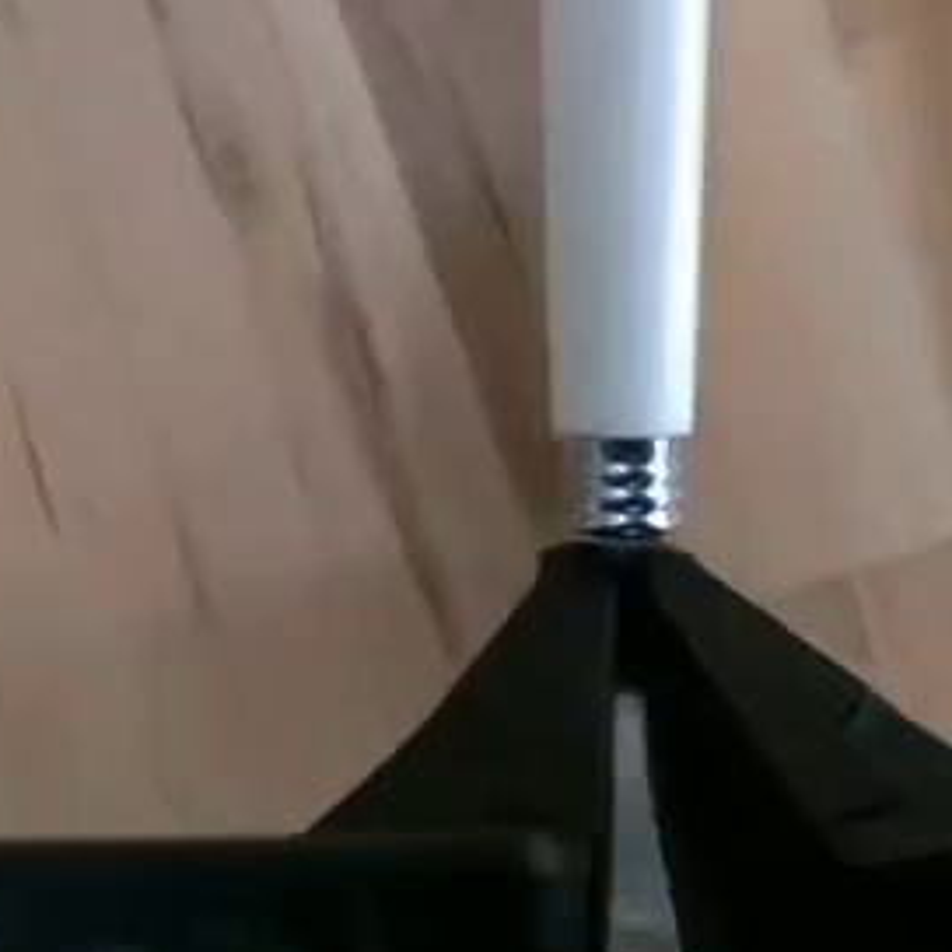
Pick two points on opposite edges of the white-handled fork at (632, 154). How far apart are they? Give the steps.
Physical span ≈ 1.4 cm
Edge pixels: (544, 154), (701, 154)
Span in the image = 701 - 544 = 157 px
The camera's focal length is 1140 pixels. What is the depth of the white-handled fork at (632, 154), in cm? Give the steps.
Distance from the camera = focal length * physical span / span in the image = 1140 * 1.4 / 157 = 10.2 cm
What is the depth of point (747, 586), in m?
0.115
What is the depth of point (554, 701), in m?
0.072
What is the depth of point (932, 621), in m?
0.114
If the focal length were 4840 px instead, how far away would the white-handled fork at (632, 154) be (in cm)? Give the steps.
Distance from the camera = focal length * physical span / span in the image = 4840 * 1.4 / 157 = 43.2 cm
